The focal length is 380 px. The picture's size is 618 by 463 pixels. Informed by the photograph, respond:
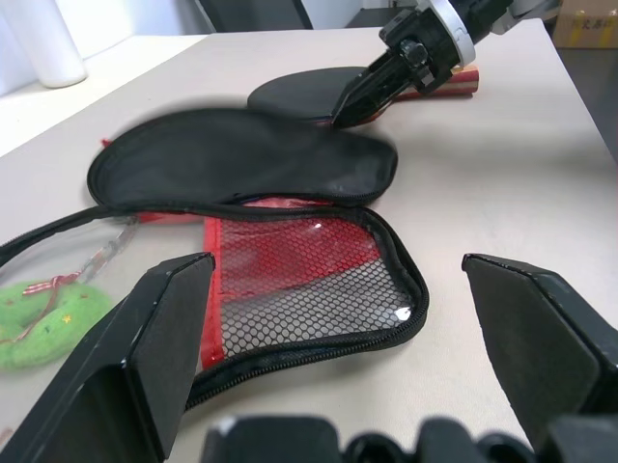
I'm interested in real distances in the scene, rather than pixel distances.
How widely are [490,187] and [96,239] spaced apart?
300 mm

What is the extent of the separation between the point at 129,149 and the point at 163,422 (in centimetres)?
34.7

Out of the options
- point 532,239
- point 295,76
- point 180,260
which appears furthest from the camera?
point 295,76

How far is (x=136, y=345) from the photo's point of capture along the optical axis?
0.06 metres

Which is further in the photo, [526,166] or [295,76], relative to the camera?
[295,76]

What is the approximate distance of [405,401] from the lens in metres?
0.17

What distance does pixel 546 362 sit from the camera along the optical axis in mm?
69

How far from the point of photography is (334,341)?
181mm

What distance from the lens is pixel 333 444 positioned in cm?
4.9

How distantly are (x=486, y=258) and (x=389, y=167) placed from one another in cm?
21.8

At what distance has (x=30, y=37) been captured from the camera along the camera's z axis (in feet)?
1.90

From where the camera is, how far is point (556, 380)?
0.220ft

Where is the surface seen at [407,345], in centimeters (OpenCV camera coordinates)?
(5.0, 5.6, 19.1)

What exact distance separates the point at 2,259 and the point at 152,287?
0.883 ft

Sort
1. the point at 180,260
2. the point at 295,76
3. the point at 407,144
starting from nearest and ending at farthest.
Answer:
the point at 180,260, the point at 407,144, the point at 295,76

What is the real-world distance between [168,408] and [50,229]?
0.858ft

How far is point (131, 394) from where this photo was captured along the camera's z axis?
0.197 ft

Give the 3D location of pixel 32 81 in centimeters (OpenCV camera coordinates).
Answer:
(-48.3, -27.0, 65.4)

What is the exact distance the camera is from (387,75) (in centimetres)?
30.7

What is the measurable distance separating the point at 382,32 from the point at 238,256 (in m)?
0.21

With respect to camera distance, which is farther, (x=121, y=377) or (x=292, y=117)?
(x=292, y=117)

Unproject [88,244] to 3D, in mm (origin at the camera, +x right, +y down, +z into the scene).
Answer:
(-165, 7, 283)

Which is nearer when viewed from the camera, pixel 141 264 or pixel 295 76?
pixel 141 264
